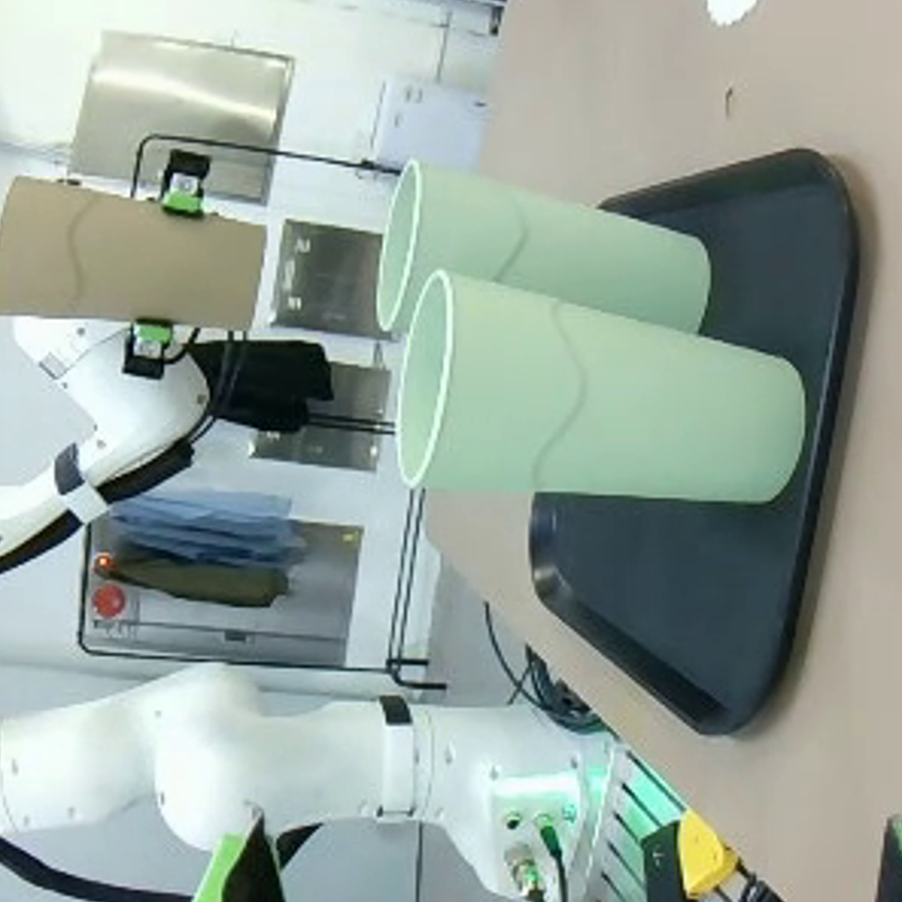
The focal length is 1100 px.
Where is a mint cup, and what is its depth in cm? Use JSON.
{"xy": [469, 226], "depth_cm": 49.0}
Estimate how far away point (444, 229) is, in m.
0.487
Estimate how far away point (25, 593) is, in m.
4.086
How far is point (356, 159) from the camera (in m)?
4.083
